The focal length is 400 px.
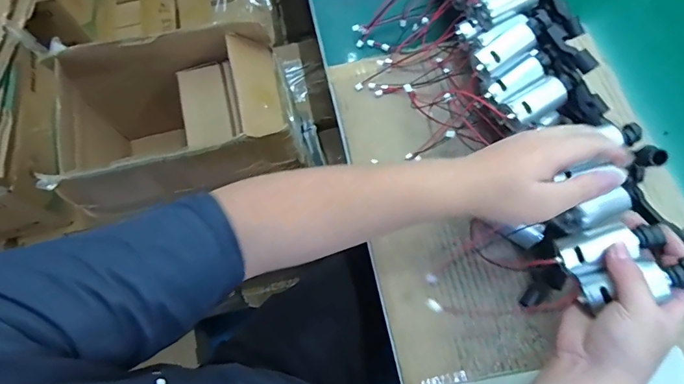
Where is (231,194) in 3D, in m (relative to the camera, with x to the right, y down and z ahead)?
(-0.100, 0.003, 0.365)

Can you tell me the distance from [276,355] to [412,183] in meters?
0.405

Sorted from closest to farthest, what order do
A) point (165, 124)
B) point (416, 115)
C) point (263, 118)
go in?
point (416, 115) → point (263, 118) → point (165, 124)

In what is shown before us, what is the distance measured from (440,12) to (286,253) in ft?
1.255

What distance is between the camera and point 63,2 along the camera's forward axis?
83.6 cm

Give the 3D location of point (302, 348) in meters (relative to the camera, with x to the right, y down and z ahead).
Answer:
(-0.062, 0.242, 0.627)

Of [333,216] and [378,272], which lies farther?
[378,272]

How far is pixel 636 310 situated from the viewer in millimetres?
310

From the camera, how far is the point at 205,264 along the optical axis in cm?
31.4

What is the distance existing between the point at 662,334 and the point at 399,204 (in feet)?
0.722

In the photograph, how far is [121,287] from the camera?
0.855 ft

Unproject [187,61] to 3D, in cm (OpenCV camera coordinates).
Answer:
(-25.5, -21.5, 66.8)

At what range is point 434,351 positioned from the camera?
41.8 centimetres

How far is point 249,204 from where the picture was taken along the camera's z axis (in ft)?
1.204

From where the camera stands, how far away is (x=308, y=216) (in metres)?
0.376

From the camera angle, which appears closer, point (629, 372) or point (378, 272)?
point (629, 372)

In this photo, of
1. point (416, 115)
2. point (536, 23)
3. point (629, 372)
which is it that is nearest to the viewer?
point (629, 372)

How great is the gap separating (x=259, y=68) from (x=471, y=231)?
1.363 ft

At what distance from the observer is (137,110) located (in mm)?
755

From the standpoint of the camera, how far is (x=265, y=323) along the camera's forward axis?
0.635m

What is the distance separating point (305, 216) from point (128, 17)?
3.138 feet

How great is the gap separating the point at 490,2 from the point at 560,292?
0.326 metres
